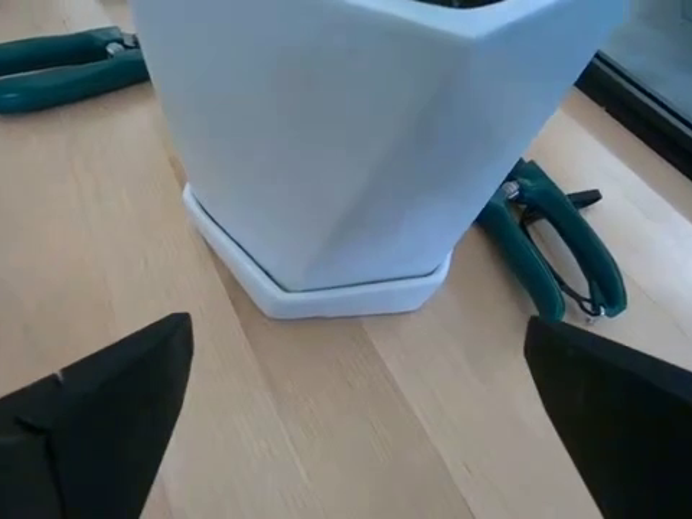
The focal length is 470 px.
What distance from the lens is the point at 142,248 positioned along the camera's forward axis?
20.8 cm

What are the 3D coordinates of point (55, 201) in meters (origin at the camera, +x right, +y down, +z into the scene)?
(-0.139, -0.028, 0.216)

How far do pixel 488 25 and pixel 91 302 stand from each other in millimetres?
178

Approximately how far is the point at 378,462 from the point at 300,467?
0.029 meters

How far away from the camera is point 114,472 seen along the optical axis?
73mm

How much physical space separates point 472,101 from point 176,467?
0.148 m

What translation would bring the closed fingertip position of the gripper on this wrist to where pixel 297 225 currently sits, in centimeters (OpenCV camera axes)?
(-2.0, -2.8, 3.9)

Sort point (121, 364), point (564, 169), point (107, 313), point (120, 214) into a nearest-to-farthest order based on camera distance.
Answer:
point (121, 364)
point (107, 313)
point (120, 214)
point (564, 169)

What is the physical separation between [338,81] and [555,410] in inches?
3.25

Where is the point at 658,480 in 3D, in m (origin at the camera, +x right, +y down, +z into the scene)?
(0.048, 0.034, 0.074)

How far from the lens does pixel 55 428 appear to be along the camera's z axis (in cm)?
5.8

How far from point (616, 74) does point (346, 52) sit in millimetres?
313

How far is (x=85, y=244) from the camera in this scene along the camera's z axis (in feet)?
0.672

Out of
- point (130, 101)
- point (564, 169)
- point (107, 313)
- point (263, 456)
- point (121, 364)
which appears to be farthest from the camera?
point (564, 169)

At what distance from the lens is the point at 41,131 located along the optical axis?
24.0cm

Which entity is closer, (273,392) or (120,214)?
(273,392)

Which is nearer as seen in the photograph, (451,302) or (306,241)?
(306,241)

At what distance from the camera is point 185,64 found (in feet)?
0.388

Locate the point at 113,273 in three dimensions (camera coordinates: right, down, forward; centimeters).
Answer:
(-10.2, 0.6, 19.9)

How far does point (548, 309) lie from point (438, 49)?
0.496 ft

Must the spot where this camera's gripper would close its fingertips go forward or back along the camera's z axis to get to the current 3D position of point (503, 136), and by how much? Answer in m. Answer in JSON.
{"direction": "forward", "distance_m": 0.019}

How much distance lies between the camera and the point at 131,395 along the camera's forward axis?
0.077m

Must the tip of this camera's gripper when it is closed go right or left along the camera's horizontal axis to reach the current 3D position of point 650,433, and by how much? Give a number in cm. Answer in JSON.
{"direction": "right", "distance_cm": 4.3}

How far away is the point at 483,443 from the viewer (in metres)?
0.183

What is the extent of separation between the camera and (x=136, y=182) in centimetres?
23.0

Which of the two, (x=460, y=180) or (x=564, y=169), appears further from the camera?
(x=564, y=169)

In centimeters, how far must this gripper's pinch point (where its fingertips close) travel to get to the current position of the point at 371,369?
8.7
